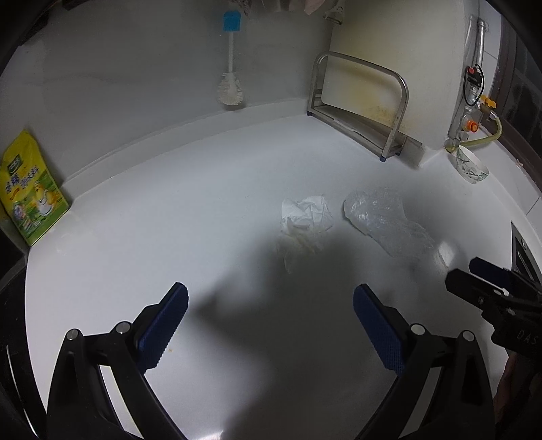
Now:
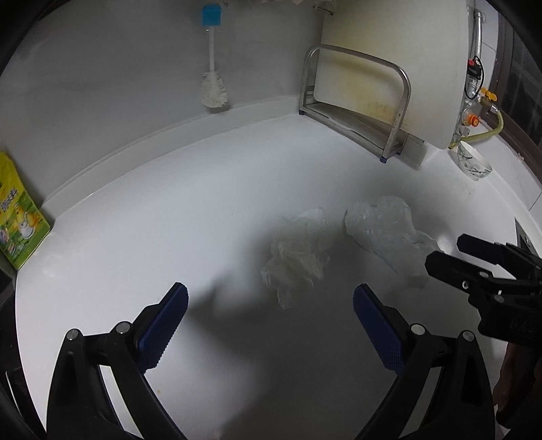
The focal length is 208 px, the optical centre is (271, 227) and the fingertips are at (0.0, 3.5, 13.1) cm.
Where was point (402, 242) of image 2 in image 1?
[394, 226]
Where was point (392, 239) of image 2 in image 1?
[384, 223]
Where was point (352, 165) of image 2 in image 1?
[354, 163]
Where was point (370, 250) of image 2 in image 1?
[365, 233]
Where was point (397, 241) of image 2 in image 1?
[390, 225]
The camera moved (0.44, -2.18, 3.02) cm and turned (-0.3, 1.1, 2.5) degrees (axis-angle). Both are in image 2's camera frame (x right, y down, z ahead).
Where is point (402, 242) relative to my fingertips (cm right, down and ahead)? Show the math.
Same point in image 1: (394, 226)
Lens distortion: too large to triangulate
Depth by eye ≈ 17.3 cm
Right of the camera ≈ 12.9 cm
Down from the camera ≈ 1.5 cm
Offset = (right, down, depth) - fingertips = (12.9, 1.5, 17.3) - (0.0, 3.5, 13.1) = (12.9, -2.0, 4.2) cm
Between the fingers? no
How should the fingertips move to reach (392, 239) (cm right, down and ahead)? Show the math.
Same point in image 1: (384, 223)
Lens distortion: too large to triangulate
Depth by eye ≈ 17.2 cm
Right of the camera ≈ 11.4 cm
Down from the camera ≈ 1.2 cm
Offset = (right, down, depth) - fingertips = (11.4, 1.2, 17.2) - (0.0, 3.5, 13.1) = (11.4, -2.3, 4.1) cm
Between the fingers? no
